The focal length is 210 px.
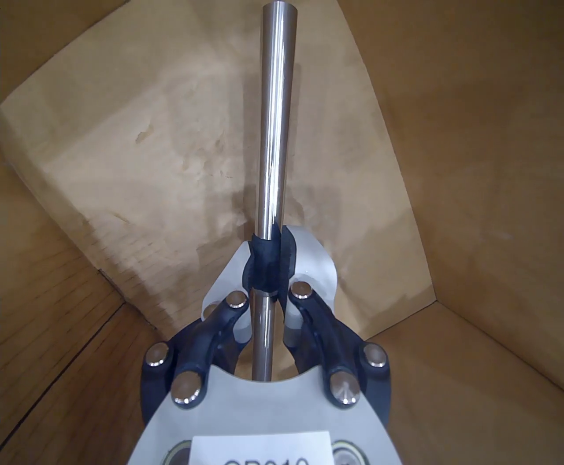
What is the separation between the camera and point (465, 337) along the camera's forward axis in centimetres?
15.7

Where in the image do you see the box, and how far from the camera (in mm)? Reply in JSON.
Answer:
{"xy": [145, 145], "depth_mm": 137}

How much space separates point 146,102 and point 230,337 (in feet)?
0.488

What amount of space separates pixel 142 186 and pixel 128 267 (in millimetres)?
62

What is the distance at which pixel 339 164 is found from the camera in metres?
0.154

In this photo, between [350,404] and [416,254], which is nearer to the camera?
[350,404]

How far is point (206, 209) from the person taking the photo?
0.154m

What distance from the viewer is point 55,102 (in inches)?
4.76

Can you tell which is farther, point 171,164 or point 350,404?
point 171,164

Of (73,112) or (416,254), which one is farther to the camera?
(416,254)

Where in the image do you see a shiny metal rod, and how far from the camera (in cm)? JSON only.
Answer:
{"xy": [272, 109], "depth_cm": 9.2}

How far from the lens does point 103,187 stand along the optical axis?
141 mm

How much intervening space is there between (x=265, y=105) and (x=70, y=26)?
13.1cm

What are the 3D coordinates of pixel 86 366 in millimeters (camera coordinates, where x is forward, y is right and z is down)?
(112, -104, 72)

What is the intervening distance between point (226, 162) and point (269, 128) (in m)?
0.061

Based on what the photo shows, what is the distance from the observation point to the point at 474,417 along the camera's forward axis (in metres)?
0.115

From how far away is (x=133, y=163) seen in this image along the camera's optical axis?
0.457 ft

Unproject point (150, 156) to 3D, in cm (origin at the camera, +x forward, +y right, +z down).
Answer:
(13.9, -8.3, -5.3)

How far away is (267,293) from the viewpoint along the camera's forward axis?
0.120m
